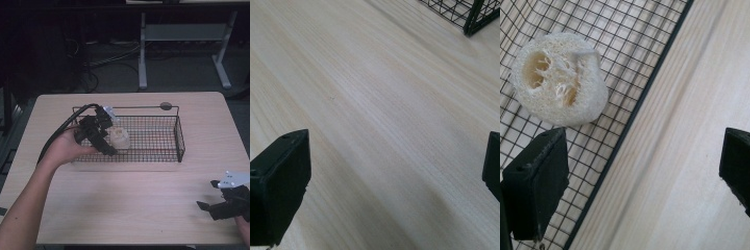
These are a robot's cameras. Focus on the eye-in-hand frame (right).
the loofah at (558,80) depth estimate: 15.1 cm
width across the loofah at (558,80): 6.0 cm
